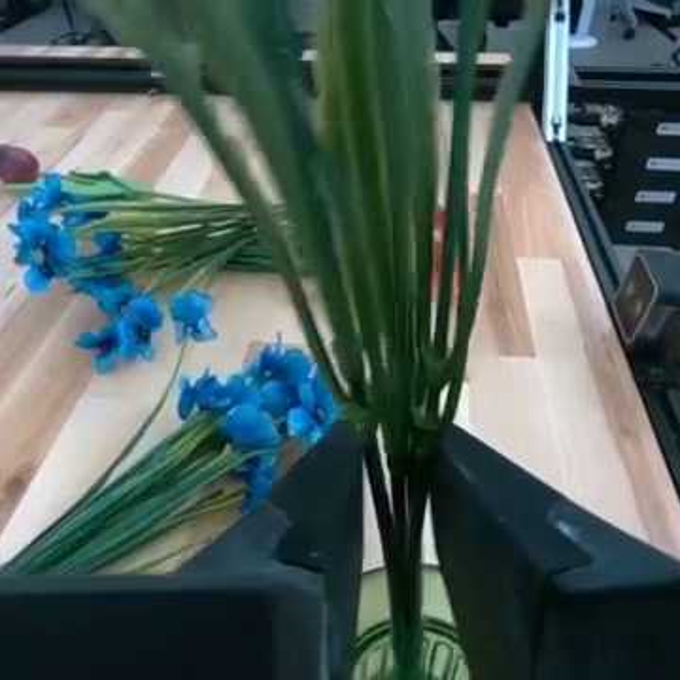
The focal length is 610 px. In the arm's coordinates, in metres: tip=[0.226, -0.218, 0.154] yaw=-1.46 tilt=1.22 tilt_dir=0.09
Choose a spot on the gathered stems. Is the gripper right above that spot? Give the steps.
Gathered stems: pixel (393, 405)
Where the gripper would land: (395, 452)
Error right in the image ≈ -0.002 m
Error up in the image ≈ -0.004 m
Image right, in the arm's axes = (cos(yaw), sin(yaw)) = (cos(-1.46), sin(-1.46)) = (0.111, -0.994)
Image up, in the arm's axes = (-sin(yaw), cos(yaw)) = (0.994, 0.111)
Move = error right * image right + error up * image up = -0.002 * (0.111, -0.994) + (-0.004) * (0.994, 0.111) = (-0.004, 0.002) m
Target = tip + move = (0.226, -0.218) + (-0.004, 0.002) = (0.222, -0.216) m
Distance to move = sqrt((-0.004)^2 + 0.002^2) = 0.004 m
Lined up (within 0.02 m)? 0.004 < 0.02, so yes
